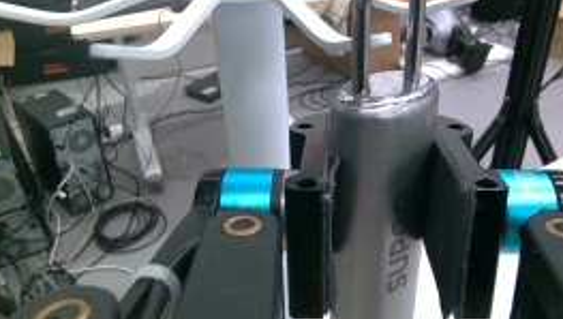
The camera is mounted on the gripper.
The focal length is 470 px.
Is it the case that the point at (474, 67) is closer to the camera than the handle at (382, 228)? Nope.
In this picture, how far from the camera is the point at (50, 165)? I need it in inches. 62.7 inches.
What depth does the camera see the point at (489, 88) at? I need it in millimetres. 2250 millimetres.
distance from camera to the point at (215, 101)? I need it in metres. 2.313 metres.
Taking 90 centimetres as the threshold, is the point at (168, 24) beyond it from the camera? Yep.
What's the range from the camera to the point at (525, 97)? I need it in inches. 56.2 inches.
